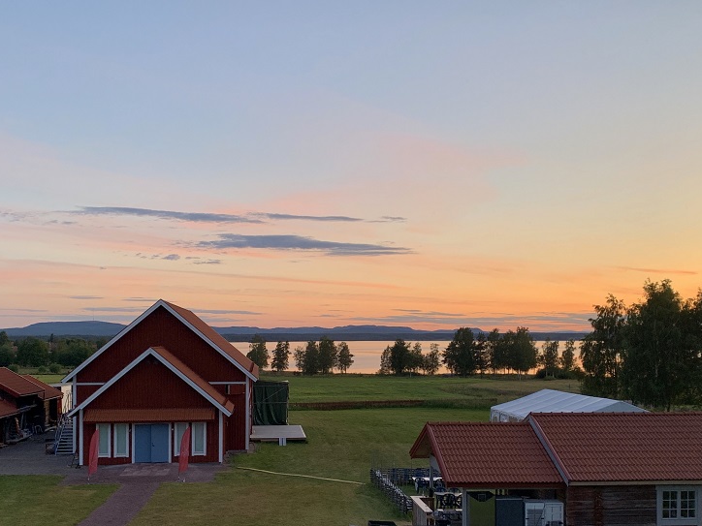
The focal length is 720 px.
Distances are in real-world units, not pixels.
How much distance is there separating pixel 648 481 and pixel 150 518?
13619mm

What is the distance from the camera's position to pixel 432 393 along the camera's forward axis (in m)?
68.2

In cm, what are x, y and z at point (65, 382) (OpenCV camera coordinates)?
(-1304, 545, 3228)

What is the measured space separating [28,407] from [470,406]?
3212 cm

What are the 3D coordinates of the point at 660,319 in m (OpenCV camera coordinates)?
(22.00, 4.01, 53.00)

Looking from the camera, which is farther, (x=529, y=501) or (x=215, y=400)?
(x=215, y=400)

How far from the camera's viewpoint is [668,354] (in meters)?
52.5

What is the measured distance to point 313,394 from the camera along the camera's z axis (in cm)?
6516

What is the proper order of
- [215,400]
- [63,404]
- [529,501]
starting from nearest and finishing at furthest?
1. [529,501]
2. [215,400]
3. [63,404]

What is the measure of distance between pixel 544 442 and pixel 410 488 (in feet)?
23.4

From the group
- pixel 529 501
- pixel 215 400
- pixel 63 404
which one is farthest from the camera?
pixel 63 404

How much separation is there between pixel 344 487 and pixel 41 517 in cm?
1033

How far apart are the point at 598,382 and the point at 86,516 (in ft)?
147

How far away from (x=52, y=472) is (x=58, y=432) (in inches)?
219

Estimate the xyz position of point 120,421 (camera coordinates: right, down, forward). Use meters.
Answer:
(-9.51, 6.57, 29.34)

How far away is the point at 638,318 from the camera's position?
53.9 m

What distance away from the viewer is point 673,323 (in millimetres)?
52703

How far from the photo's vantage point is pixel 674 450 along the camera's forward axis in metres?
20.3

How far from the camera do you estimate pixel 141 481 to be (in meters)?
26.3

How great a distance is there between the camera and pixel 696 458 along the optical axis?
20.0 meters

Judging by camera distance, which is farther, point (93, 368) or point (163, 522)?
point (93, 368)

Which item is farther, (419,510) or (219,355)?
(219,355)

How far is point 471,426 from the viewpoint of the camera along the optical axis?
2061 centimetres
